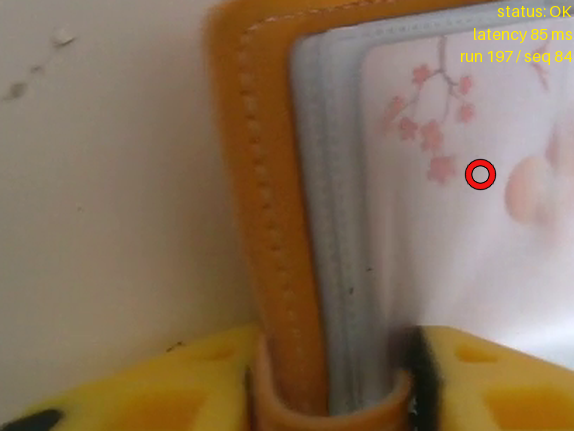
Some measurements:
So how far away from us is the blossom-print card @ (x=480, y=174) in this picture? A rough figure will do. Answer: about 9 cm
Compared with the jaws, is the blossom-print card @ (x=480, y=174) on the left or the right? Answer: right
